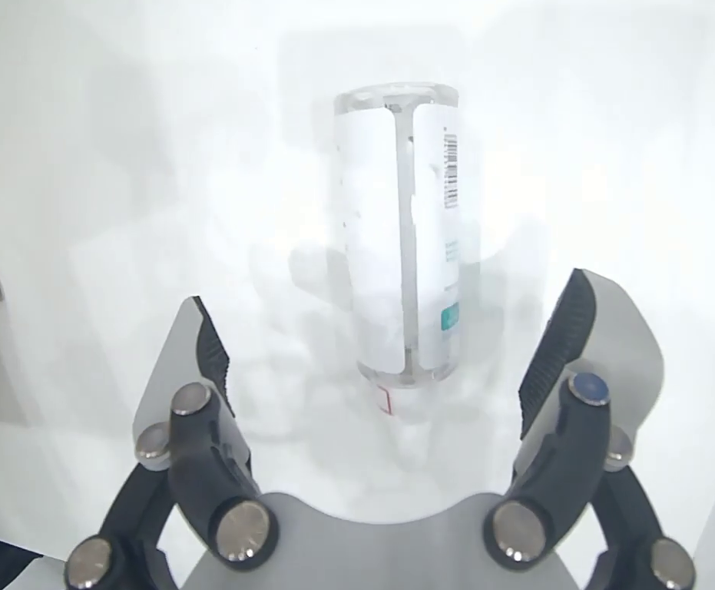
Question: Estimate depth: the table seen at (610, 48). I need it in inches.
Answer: Approximately 4.1 inches

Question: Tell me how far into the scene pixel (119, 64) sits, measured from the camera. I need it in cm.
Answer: Approximately 15.1 centimeters

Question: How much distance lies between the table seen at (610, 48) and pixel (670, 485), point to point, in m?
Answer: Approximately 0.188 meters

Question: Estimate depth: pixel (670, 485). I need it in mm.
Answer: Approximately 158 millimeters

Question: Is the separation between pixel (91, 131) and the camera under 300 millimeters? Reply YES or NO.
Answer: YES

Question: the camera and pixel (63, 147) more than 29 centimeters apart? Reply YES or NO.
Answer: NO

